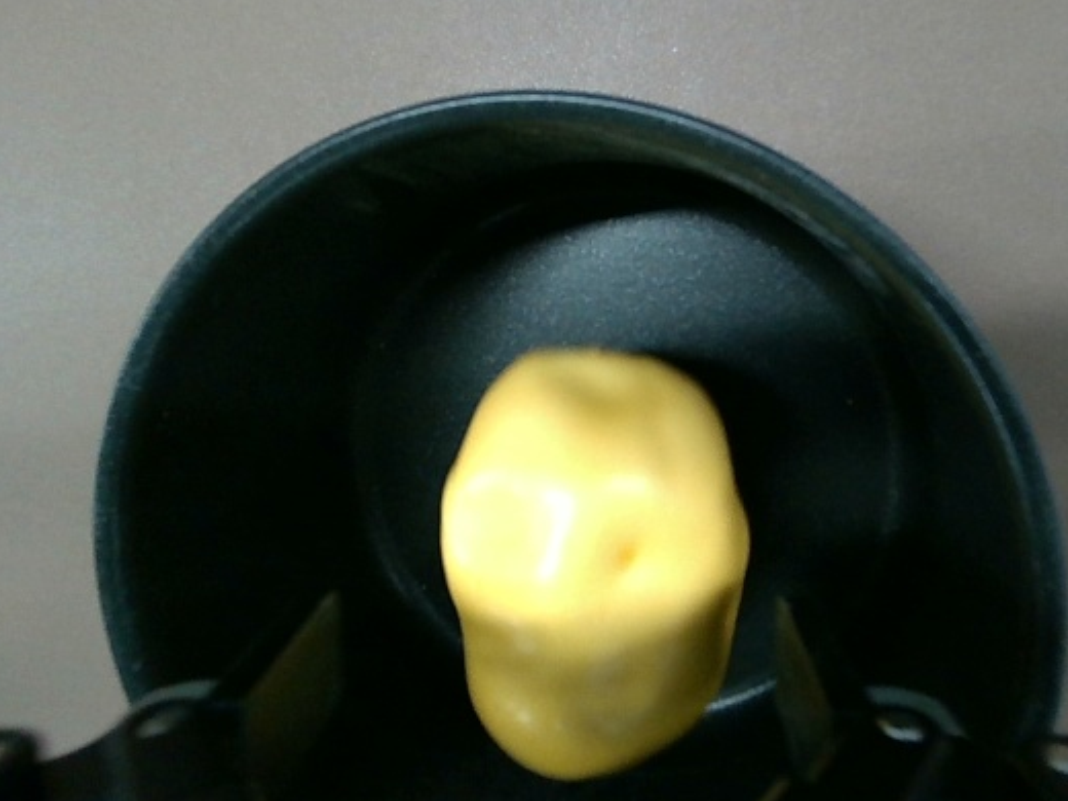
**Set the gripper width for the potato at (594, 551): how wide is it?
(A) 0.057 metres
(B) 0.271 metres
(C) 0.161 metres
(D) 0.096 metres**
(A)

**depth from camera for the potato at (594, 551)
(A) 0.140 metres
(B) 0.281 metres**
(A)

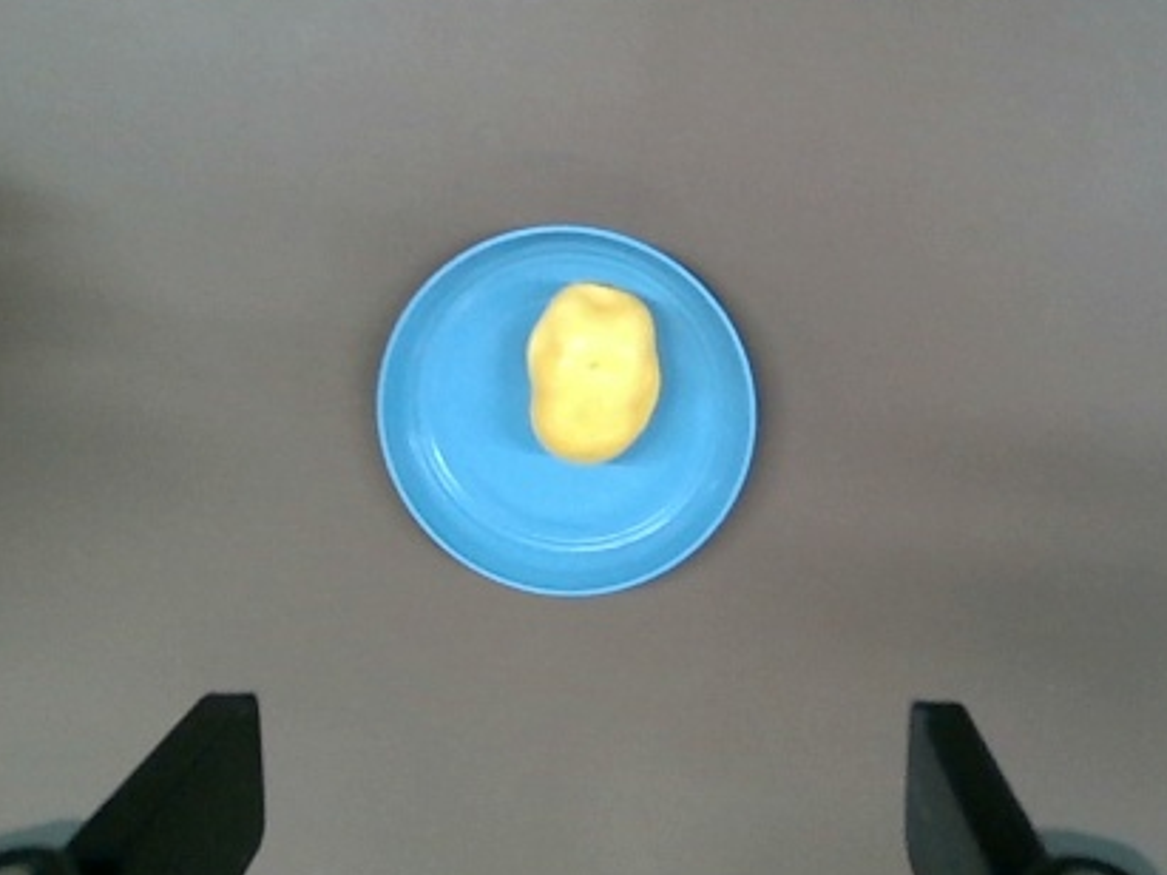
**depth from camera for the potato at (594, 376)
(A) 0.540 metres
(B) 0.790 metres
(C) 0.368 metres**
(A)

